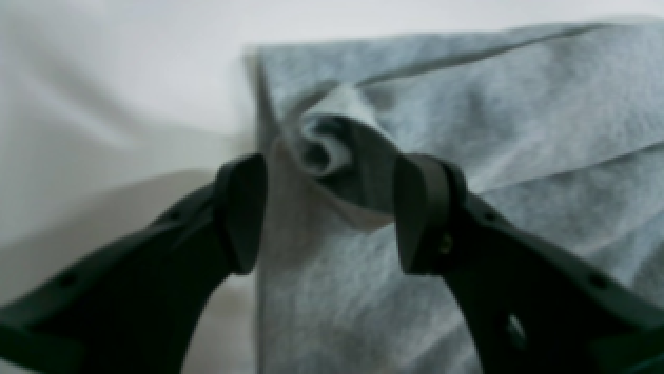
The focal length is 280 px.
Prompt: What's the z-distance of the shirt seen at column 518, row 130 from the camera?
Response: The shirt seen at column 518, row 130 sits about 0.125 metres away.

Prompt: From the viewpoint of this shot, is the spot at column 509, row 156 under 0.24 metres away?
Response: yes

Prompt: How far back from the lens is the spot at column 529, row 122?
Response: 0.129 metres from the camera.

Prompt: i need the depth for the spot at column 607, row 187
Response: Approximately 0.136 metres.

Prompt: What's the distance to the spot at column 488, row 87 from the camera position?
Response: Its depth is about 0.127 metres.

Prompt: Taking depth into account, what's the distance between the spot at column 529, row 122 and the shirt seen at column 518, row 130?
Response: Best guess: 0.009 metres.

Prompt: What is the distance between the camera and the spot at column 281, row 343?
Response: About 0.142 metres.

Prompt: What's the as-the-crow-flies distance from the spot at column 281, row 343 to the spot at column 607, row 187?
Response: 0.179 metres

